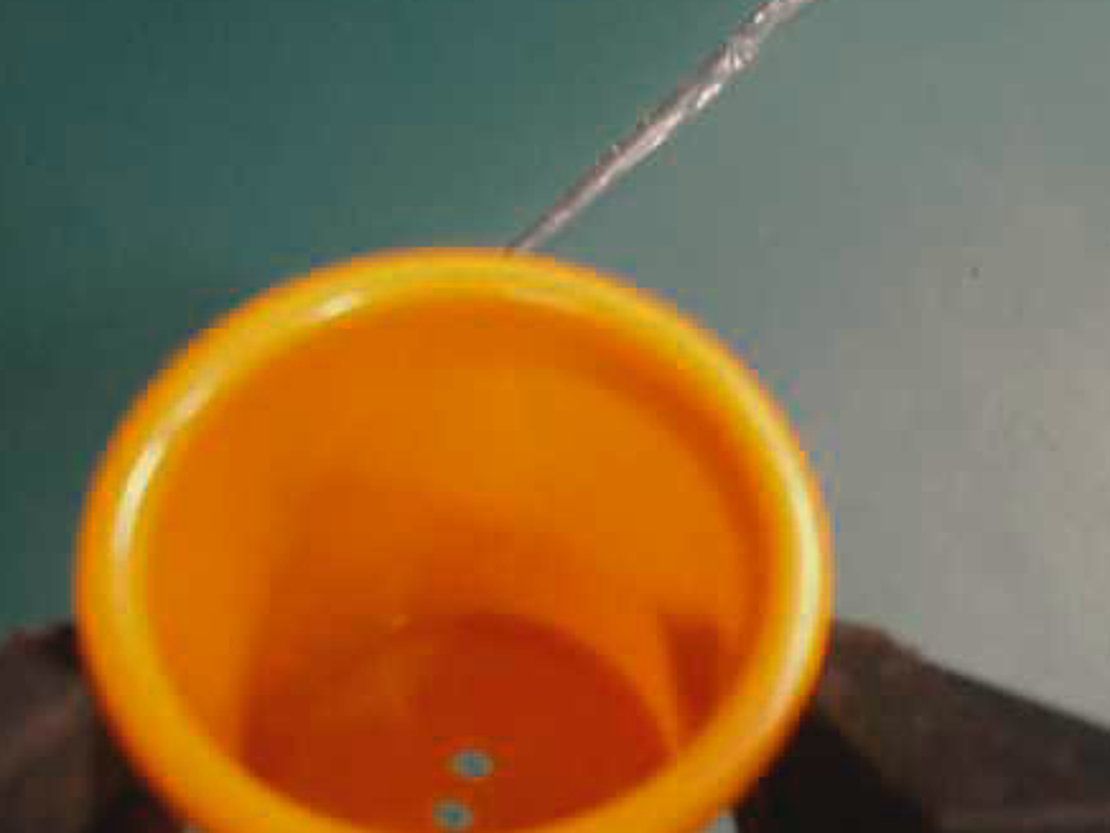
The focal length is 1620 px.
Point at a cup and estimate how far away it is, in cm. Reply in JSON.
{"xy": [454, 548], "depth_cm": 15.7}
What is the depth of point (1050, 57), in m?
0.27
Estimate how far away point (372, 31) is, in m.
0.28
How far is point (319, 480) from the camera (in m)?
0.14
